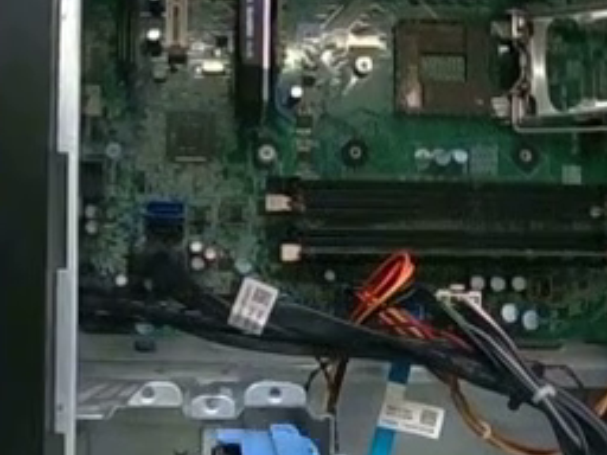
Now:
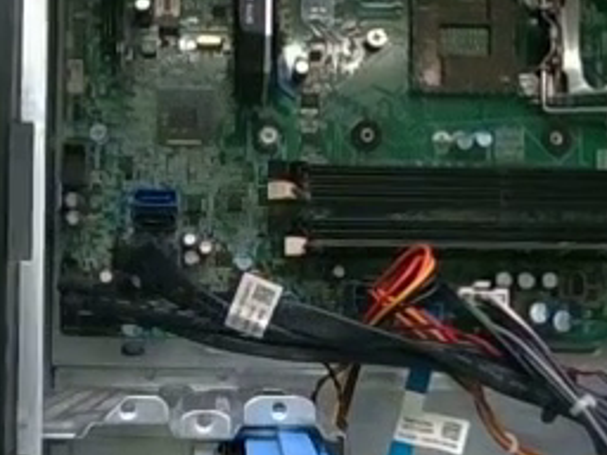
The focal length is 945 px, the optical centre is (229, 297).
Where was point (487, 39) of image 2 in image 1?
[463, 66]
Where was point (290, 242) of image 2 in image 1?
[286, 249]
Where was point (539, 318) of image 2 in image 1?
[510, 318]
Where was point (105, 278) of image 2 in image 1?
[120, 282]
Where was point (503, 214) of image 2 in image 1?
[477, 224]
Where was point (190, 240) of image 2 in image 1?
[197, 247]
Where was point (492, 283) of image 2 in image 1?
[466, 286]
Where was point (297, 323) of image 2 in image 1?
[292, 322]
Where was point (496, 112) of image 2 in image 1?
[472, 132]
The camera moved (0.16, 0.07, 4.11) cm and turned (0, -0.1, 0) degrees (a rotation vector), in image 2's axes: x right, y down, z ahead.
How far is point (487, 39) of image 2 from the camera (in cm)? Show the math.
Match in image 1: (463, 66)
Lens distortion: small
Corrected for the turn = (463, 66) rotated by (0, 0.1, 0) degrees = (465, 66)
Parallax in y = 66 − 39 = 27 px
Pixels from centre = 66 − 297 = -231 px
Depth = (focal length × move down − pixels from centre × move ahead) ÷ parallax = (945 × 0.07 − (-231) × 4.11) ÷ 27 = (66.15 − (-949.41)) ÷ 27 = 1015.56 ÷ 27 = 37.6 cm
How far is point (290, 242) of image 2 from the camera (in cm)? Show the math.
Match in image 1: (286, 249)
Lens distortion: small
Corrected for the turn = (286, 249) rotated by (0, 0.1, 0) degrees = (288, 249)
Parallax in y = 249 − 242 = 7 px, too small to triangulate
Depth ≈ 34.6 cm
